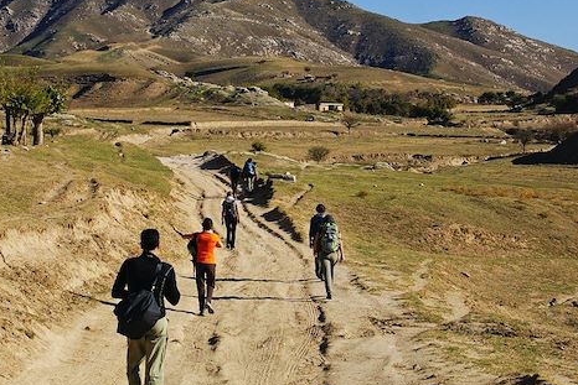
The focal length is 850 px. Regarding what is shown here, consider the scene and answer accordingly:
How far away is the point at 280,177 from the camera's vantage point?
52.1m

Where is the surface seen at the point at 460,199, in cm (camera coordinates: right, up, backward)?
(938, -41, -4667)

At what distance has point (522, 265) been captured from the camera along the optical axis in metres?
34.0

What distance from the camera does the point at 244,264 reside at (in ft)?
89.7

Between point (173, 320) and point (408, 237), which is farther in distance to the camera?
point (408, 237)

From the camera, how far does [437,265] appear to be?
3028 cm

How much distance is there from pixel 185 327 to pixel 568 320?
1321 cm

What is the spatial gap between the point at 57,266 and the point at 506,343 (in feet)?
35.9

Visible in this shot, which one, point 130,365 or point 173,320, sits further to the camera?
point 173,320

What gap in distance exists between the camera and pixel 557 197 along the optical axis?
170 feet

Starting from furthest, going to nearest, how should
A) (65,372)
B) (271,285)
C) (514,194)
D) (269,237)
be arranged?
(514,194), (269,237), (271,285), (65,372)

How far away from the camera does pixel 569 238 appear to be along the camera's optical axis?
42.2 meters

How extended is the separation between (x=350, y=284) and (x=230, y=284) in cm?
347

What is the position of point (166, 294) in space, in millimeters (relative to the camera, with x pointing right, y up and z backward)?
(-1654, -1377, -11460)

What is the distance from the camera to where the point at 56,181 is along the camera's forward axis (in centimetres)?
3311

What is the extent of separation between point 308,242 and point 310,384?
18.7 m

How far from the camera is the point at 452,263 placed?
105ft

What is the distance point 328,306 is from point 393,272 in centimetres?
699

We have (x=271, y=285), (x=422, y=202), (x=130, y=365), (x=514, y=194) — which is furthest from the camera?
(x=514, y=194)

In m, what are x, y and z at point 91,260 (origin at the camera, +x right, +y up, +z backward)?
(-5.42, -1.87, -23.15)

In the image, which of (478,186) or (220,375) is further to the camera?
(478,186)

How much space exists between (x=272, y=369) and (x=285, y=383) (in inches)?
33.3

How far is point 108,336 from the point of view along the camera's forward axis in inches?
668
